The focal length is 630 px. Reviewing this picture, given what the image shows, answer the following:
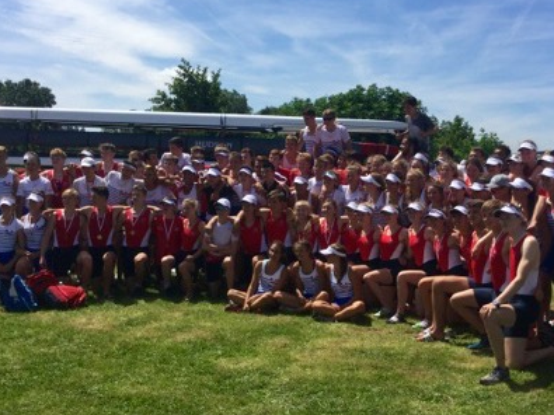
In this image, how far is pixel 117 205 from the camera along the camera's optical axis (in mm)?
9546

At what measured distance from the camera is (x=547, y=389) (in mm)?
4841

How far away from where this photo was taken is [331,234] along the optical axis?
26.0 ft

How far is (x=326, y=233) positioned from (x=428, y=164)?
6.64 ft

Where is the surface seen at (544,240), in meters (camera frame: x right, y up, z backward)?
(2.53, -0.31, -5.86)

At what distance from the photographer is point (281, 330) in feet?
22.1

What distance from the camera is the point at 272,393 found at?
194 inches

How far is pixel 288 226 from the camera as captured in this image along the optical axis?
8.24m

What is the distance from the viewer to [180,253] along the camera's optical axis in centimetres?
884

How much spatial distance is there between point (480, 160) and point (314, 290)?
2.92 meters

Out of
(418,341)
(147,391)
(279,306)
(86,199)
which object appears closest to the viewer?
(147,391)

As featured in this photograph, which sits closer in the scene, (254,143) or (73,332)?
(73,332)

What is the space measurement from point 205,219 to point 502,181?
15.0ft

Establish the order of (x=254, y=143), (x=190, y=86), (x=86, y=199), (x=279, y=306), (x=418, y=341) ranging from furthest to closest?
(x=190, y=86) → (x=254, y=143) → (x=86, y=199) → (x=279, y=306) → (x=418, y=341)

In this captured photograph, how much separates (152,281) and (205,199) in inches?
56.3

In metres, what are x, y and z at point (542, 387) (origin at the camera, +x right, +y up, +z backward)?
(2.09, -1.42, -4.89)

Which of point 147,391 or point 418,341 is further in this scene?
point 418,341

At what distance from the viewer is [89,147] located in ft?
63.3

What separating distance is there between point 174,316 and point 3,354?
6.61 feet

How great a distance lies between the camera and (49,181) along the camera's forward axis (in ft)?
31.8

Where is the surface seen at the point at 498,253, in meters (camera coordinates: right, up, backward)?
(2.00, -0.41, -5.63)

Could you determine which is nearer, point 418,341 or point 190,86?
point 418,341

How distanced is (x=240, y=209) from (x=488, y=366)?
14.9ft
